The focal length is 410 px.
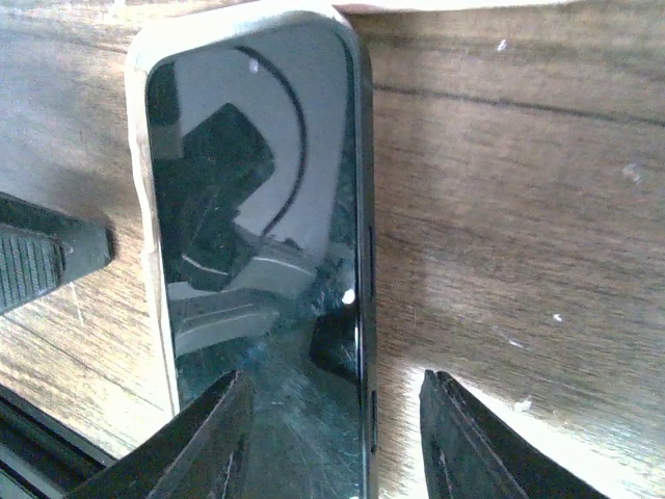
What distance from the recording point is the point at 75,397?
19.7 centimetres

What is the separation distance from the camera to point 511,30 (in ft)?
0.303

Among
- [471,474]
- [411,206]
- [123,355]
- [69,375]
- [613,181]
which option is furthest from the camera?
[69,375]

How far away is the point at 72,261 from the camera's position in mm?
158

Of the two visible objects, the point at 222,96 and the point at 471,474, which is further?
the point at 222,96

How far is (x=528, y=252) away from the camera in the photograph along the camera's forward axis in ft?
0.327

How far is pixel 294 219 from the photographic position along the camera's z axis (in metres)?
0.110

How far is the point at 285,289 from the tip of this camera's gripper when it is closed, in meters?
0.034

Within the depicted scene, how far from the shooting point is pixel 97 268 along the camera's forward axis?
16.2 cm

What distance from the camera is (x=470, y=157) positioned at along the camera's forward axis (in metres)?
0.101

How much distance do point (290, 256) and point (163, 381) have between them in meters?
0.095

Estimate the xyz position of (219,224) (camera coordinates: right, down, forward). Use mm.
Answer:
(-33, -8, 121)

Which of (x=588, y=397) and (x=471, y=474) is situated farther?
(x=588, y=397)

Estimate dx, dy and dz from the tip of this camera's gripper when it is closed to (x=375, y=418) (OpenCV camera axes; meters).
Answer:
(0.012, 0.016, 0.026)

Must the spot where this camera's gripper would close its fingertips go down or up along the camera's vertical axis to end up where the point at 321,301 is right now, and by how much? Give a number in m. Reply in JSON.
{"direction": "up", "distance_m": 0.020}

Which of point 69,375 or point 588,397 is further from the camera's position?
point 69,375

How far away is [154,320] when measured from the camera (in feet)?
0.532

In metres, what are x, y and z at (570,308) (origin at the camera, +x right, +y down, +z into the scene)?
(0.058, 0.014, 0.098)

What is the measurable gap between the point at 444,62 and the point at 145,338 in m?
0.149

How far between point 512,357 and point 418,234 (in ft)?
0.133

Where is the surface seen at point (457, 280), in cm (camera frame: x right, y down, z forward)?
(3.4, 0.8, 10.8)

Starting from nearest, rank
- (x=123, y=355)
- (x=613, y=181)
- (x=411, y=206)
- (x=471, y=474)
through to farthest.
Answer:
(x=471, y=474)
(x=613, y=181)
(x=411, y=206)
(x=123, y=355)

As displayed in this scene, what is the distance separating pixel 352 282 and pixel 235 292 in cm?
3.7

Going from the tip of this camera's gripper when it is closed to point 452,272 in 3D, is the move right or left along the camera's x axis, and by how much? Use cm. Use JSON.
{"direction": "right", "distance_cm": 3.1}

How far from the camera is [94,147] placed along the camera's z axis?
0.521 ft
